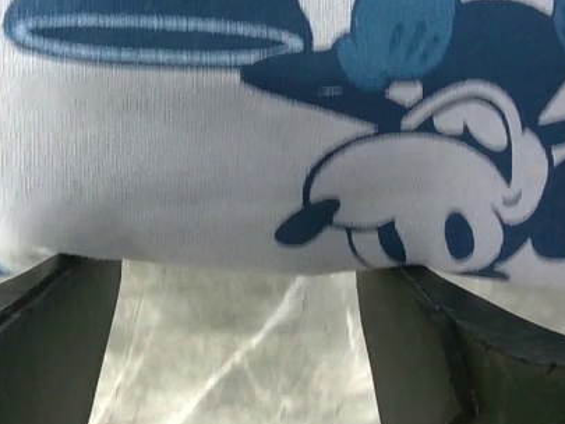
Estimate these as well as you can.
In this image, the depth of the surface at (56,130) is roughly 0.12 meters.
Measured from the camera, the surface at (470,237) sits behind the surface at (441,6) by 0.02 meters.
Comparing the surface at (147,343) with the surface at (78,71), the nearer to the camera is the surface at (78,71).
